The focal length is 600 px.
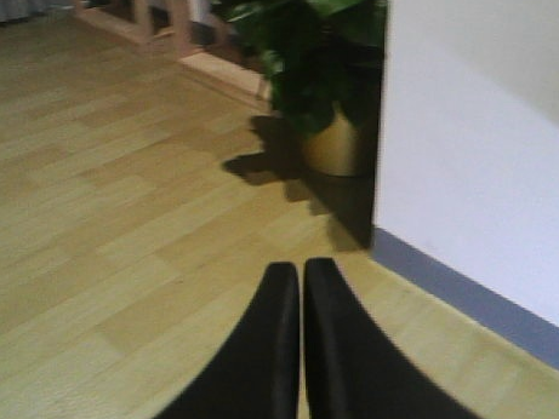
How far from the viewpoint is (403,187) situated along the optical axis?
1.377 meters

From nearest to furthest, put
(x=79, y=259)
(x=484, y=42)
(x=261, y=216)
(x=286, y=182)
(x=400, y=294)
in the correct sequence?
(x=484, y=42)
(x=400, y=294)
(x=79, y=259)
(x=261, y=216)
(x=286, y=182)

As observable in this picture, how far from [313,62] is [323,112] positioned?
13.8cm

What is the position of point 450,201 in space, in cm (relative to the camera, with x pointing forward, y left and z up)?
(129.1, -36.9, 1.7)

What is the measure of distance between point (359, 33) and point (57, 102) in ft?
4.795

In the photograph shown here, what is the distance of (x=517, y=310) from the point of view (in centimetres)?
128.5

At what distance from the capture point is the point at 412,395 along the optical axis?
0.264 ft

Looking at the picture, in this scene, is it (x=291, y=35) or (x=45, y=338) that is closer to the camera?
(x=45, y=338)

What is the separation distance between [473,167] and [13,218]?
125.2cm

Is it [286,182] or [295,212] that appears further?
[286,182]

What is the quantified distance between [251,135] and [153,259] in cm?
72.0

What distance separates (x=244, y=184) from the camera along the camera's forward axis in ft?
6.110

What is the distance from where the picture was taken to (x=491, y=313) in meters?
1.346

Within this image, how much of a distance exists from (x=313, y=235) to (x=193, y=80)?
1.175 meters

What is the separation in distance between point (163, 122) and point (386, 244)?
1.071m

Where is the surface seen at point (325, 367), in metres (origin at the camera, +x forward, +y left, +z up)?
(0.090, -0.007, -0.023)

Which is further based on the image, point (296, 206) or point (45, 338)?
point (296, 206)

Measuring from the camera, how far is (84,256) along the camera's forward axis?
1.586 m

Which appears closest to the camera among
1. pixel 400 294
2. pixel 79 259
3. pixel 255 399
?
pixel 255 399

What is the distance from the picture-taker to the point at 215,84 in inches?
96.09

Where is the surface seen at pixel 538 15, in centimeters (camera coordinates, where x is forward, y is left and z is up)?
(96.9, -43.2, 32.4)

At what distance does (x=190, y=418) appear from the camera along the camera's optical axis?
3.15 inches

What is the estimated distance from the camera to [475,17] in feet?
3.453
